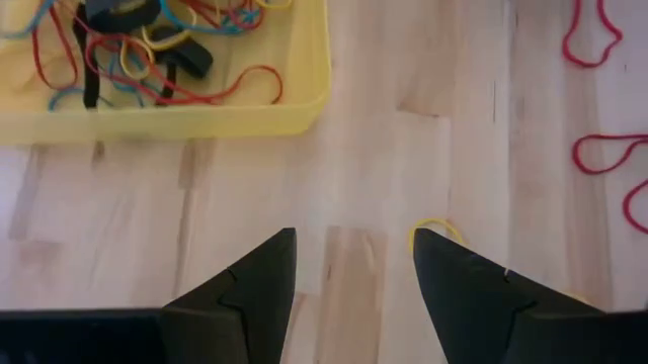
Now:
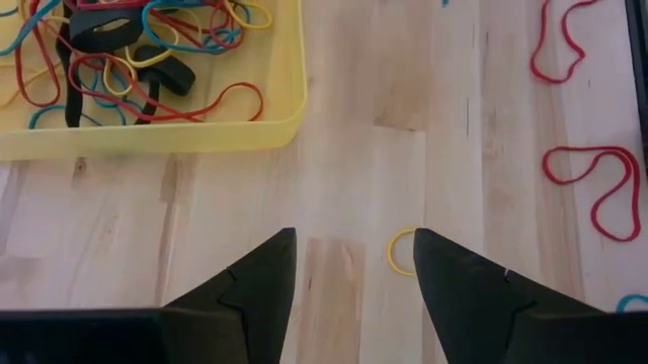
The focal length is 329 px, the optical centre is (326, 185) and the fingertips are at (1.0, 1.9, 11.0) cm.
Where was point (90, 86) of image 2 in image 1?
[107, 68]
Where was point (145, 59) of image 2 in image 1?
[162, 40]
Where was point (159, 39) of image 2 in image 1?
[177, 20]
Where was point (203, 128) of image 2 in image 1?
[220, 112]
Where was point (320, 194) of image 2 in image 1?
[341, 182]
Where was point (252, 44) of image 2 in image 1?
[272, 25]
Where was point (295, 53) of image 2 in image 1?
[316, 34]
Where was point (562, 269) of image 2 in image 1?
[590, 262]
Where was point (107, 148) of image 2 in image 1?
[125, 132]
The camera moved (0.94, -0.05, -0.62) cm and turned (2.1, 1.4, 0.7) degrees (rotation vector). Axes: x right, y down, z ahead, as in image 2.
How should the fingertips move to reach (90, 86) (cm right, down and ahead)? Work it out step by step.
Same point in image 1: (107, 68)
Lens distortion: small
Corrected for the turn = (107, 68) rotated by (-2.1, -1.4, -0.7) degrees = (97, 82)
Shift in x = 97 - 90 = 7 px, too small to triangulate
Estimated depth ≈ 24.5 cm
Right of the camera ≈ -17.8 cm
Down from the camera ≈ -7.5 cm
Offset = (right, down, depth) - fingertips = (-17.8, -7.5, 24.5) - (1.0, 1.9, 11.0) = (-18.8, -9.4, 13.5) cm
Between the fingers? no
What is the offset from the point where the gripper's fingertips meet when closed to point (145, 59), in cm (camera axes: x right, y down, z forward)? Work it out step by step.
Same point in image 1: (162, 40)
Lens distortion: small
Corrected for the turn = (162, 40) rotated by (-2.1, -1.4, -0.7) degrees = (153, 55)
Shift in x = 153 - 145 = 8 px, too small to triangulate
Estimated depth ≈ 23.3 cm
Right of the camera ≈ -13.0 cm
Down from the camera ≈ -9.1 cm
Offset = (right, down, depth) - fingertips = (-13.0, -9.1, 23.3) - (1.0, 1.9, 11.0) = (-14.0, -11.0, 12.3) cm
Between the fingers? no
